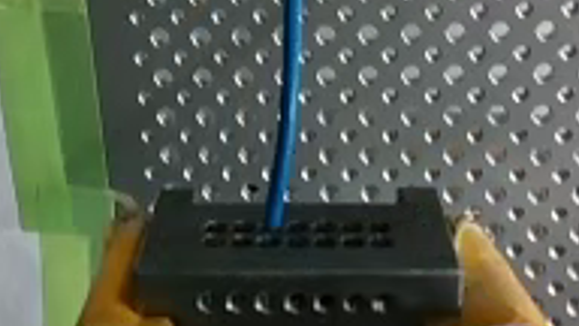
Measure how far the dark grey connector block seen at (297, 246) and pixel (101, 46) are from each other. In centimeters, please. About 33.7 cm apart.
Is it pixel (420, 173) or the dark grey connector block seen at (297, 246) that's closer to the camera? I'd say the dark grey connector block seen at (297, 246).
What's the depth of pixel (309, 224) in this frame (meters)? It's roughly 0.125 m from the lens.
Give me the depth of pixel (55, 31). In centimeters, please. Depth: 43.9 cm.
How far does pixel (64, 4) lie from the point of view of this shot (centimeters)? That's 43.4 cm.
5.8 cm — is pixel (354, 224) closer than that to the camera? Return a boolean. false
